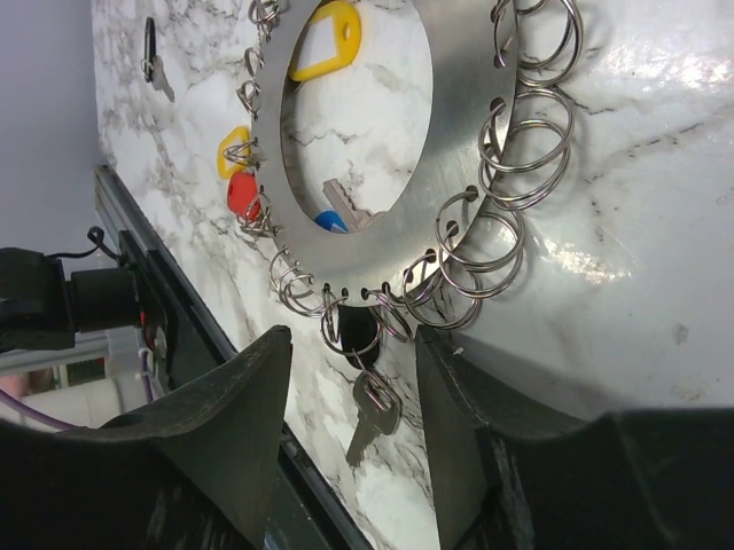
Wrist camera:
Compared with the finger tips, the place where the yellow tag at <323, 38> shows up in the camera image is higher.
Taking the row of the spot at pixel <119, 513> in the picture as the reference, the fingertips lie above it.
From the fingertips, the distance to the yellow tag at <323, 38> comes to 12 centimetres.
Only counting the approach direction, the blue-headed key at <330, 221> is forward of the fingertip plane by 5 centimetres.
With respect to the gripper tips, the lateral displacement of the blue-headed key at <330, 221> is 1 centimetre left.
